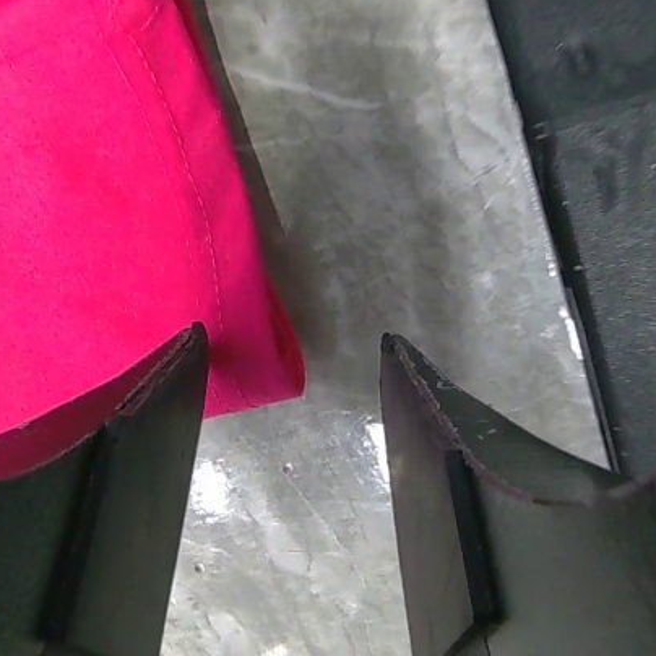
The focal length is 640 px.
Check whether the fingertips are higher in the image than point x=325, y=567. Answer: Yes.
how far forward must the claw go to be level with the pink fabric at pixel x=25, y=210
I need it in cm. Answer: The forward offset of the pink fabric from the gripper's fingertips along the tool axis is 3.8 centimetres.
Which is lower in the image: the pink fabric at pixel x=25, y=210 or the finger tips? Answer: The finger tips are lower in the image.
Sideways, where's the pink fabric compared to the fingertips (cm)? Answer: The side-to-side move that centers the gripper on the pink fabric is 7.3 centimetres to the left.
